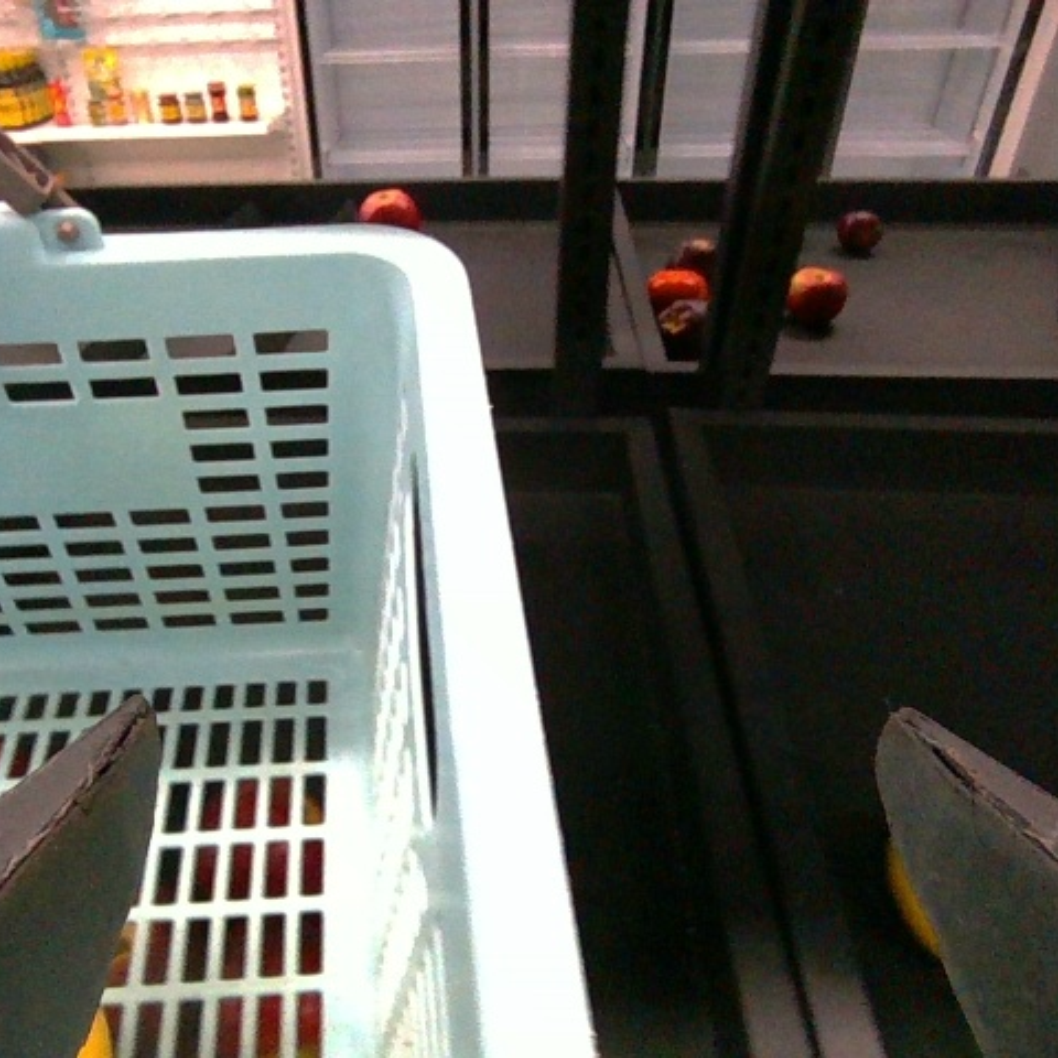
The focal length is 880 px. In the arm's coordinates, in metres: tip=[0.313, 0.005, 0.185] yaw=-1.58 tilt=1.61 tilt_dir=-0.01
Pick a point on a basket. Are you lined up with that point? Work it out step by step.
Basket: at (65, 468)
Going straight down, the gripper lands at: (513, 974)
Error right in the picture ≈ -0.144 m
Error up in the picture ≈ 0.204 m
Picture right, in the arm's axes = (cos(yaw), sin(yaw)) = (cos(-1.58), sin(-1.58)) = (-0.009, -1.000)
Picture up, in the arm's axes = (-sin(yaw), cos(yaw)) = (1.000, -0.009)
Move = error right * picture right + error up * picture up = -0.144 * (-0.009, -1.000) + 0.204 * (1.000, -0.009) = (0.205, 0.142) m
Target = tip + move = (0.313, 0.005) + (0.205, 0.142) = (0.518, 0.147) m
Distance to move = sqrt(0.205^2 + 0.142^2) = 0.249 m
Lined up (within 0.02 m)? 0.249 >= 0.02, so no
